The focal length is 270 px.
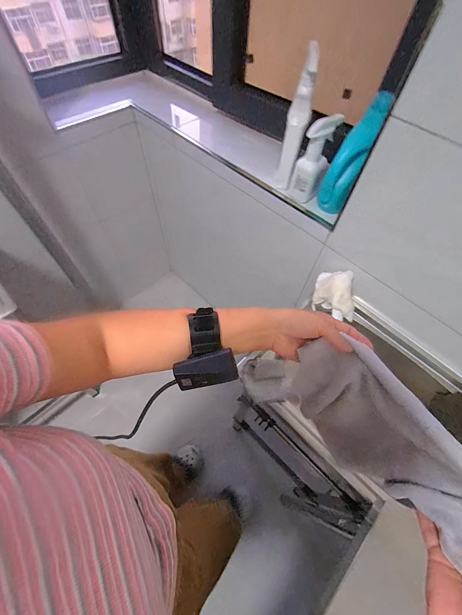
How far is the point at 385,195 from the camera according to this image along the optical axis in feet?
1.826

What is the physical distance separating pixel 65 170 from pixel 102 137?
0.568 feet

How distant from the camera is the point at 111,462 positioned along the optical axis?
9.71 inches

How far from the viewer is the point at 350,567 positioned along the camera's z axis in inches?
17.06

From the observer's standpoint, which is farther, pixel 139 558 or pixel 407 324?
pixel 407 324

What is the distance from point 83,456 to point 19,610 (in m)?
0.092

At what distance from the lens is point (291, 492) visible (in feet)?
3.420

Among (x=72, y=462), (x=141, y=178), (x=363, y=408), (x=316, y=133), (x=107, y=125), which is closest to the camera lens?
(x=72, y=462)

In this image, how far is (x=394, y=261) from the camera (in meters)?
0.640

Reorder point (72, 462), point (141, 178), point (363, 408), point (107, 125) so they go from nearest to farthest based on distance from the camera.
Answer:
1. point (72, 462)
2. point (363, 408)
3. point (107, 125)
4. point (141, 178)

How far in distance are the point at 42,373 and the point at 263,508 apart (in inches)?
44.38

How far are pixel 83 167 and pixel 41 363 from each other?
0.999 meters

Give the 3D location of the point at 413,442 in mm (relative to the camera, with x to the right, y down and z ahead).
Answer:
(205, 151, 303)

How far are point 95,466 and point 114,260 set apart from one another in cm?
125.9

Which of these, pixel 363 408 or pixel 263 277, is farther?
pixel 263 277

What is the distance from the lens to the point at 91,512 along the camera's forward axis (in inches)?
7.94

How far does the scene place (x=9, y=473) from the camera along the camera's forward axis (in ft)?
0.593

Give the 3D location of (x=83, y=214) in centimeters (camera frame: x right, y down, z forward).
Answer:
(-60.4, -38.4, 111.2)

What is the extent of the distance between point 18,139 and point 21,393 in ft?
2.891

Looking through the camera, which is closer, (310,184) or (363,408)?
(363,408)

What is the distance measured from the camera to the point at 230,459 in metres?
1.147

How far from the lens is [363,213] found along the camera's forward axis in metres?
0.599

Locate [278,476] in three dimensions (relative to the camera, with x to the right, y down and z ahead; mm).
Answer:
(192, 682, 1091)
